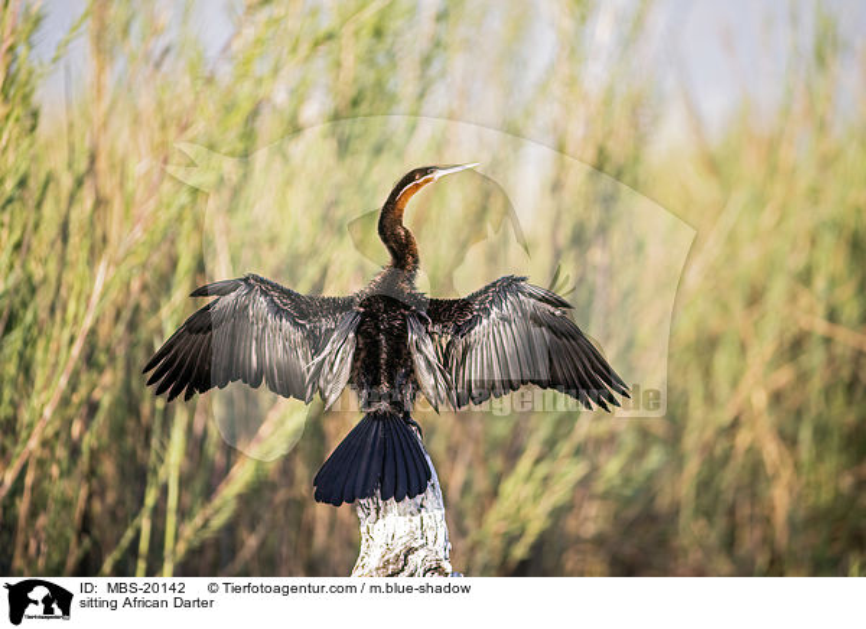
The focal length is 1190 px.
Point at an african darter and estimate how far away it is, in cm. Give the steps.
Pixel: (383, 351)
Edge pixels: (153, 355), (595, 351)
Apparent size = sqrt((595 - 153)**2 + (355 - 351)**2) = 442 px
Real size ~ 90.9 cm
Distance from the camera = focal length * real size / apparent size = 1190 * 90.9 / 442 = 244.7 cm
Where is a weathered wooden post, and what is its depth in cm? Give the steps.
Pixel: (404, 534)
Edge pixels: (373, 576), (438, 478)
Apparent size = sqrt((438 - 373)**2 + (576 - 478)**2) = 118 px
Real size ~ 25.6 cm
Distance from the camera = focal length * real size / apparent size = 1190 * 25.6 / 118 = 258.2 cm
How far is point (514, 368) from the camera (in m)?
2.479
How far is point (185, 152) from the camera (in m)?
3.081
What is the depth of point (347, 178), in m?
3.269
